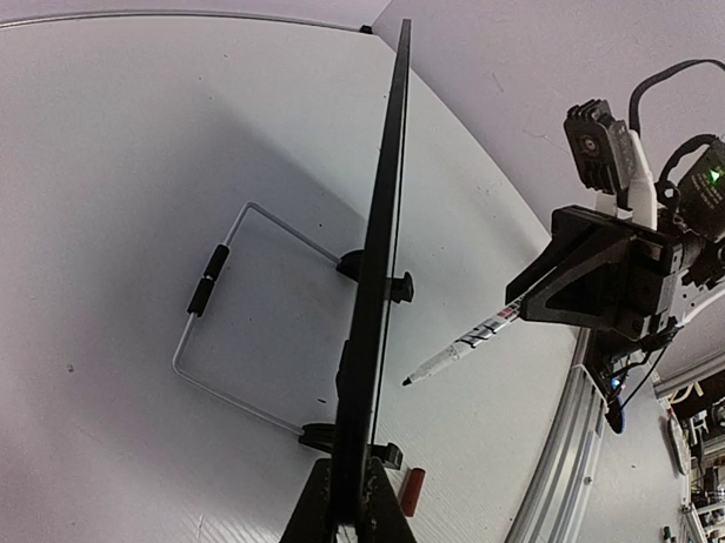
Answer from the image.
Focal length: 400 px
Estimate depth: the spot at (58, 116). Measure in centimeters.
Approximately 24.9 centimeters.

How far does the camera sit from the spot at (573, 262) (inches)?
I'd say 8.4 inches.

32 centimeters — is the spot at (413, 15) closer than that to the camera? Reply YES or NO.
NO

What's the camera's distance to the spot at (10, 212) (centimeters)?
Approximately 19.5 centimeters.

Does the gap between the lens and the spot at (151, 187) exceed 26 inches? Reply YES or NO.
NO

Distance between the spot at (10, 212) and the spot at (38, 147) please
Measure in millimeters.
Straight line: 65 millimeters.

